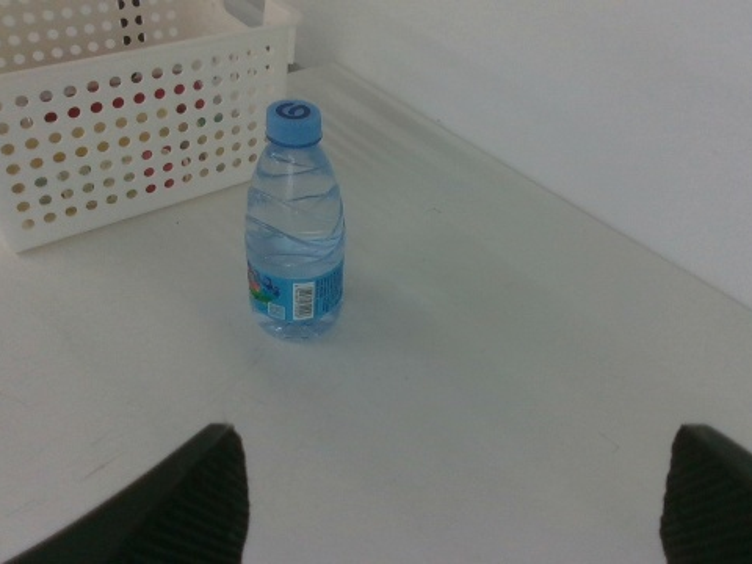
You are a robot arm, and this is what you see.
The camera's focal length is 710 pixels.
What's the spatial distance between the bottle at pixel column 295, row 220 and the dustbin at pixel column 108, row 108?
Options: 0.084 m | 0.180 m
0.180 m

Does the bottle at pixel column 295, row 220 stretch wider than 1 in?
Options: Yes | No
Yes

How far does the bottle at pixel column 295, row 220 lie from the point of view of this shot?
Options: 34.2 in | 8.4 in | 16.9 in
16.9 in

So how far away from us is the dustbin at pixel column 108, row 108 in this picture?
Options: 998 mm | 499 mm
499 mm

